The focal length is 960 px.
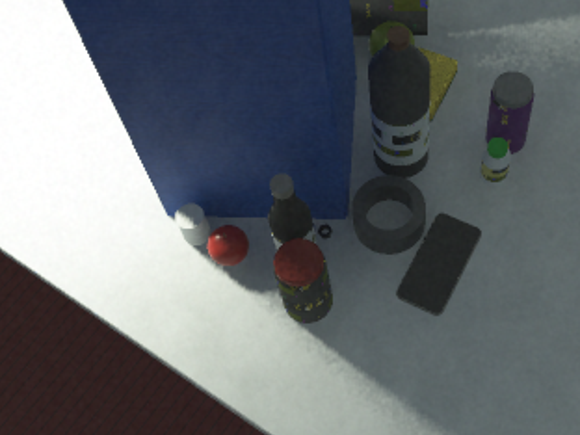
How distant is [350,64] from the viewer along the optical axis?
4.840ft

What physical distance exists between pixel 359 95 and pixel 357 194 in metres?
0.219

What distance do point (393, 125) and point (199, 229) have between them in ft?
1.090

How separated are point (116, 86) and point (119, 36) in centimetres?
10.6

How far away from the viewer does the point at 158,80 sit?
1.196 meters

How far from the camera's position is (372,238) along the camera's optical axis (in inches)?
55.99

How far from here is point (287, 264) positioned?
1304mm

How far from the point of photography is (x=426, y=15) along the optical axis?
1.588m

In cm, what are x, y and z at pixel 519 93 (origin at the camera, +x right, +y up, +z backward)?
(33.8, 18.2, -138.6)

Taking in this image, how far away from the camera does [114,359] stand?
7.144 ft

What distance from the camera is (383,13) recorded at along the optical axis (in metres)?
1.591

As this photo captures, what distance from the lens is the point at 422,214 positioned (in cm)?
142.6

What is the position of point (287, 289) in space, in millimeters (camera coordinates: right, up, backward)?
(-3, -97, -1312)

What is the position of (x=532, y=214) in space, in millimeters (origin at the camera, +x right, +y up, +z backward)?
(375, 4, -1457)

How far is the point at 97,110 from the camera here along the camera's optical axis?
1.639 metres

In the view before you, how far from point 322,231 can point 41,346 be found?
0.980m
